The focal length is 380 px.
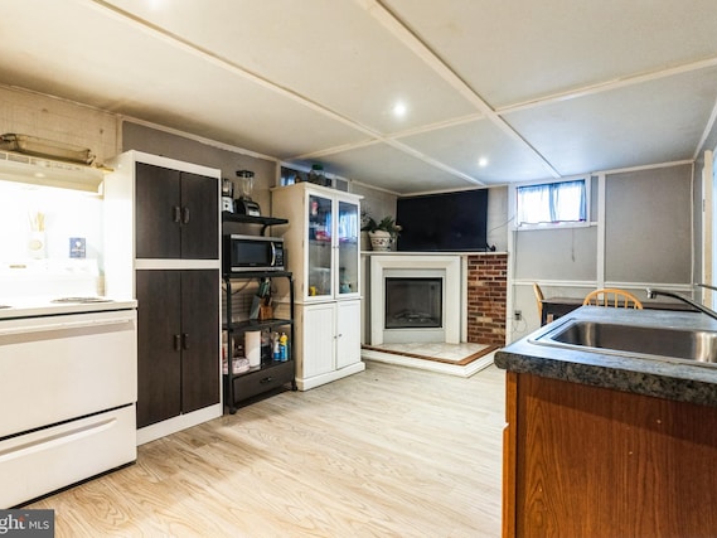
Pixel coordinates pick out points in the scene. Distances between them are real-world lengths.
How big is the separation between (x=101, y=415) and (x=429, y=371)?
2886 millimetres

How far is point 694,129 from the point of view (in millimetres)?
2812

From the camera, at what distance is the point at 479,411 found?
2931mm

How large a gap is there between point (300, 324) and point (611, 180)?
370 cm

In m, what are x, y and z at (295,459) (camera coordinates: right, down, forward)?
(-0.37, 1.12, 2.24)

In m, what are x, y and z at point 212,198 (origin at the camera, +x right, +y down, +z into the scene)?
(-1.07, -0.52, 2.84)

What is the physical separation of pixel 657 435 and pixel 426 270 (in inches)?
167

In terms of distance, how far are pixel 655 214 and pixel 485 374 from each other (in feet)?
8.04

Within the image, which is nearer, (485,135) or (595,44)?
(595,44)

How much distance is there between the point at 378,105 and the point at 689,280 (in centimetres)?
365

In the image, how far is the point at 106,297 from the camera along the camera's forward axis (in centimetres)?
244

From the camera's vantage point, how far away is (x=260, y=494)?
6.27ft

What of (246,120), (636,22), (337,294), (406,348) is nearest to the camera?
(636,22)

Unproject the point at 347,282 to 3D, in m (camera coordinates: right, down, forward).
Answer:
(-0.12, 0.15, 4.04)

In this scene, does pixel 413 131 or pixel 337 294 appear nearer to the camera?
pixel 413 131

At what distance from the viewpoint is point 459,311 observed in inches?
198

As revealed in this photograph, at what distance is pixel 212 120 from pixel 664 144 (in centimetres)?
371

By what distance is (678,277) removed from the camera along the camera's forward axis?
3791mm

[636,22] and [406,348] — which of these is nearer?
[636,22]

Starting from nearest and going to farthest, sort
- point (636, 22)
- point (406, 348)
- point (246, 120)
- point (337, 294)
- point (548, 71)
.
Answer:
1. point (636, 22)
2. point (548, 71)
3. point (246, 120)
4. point (337, 294)
5. point (406, 348)

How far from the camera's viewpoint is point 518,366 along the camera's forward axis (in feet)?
3.23

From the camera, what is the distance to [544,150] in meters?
3.39

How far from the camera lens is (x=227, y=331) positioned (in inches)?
118
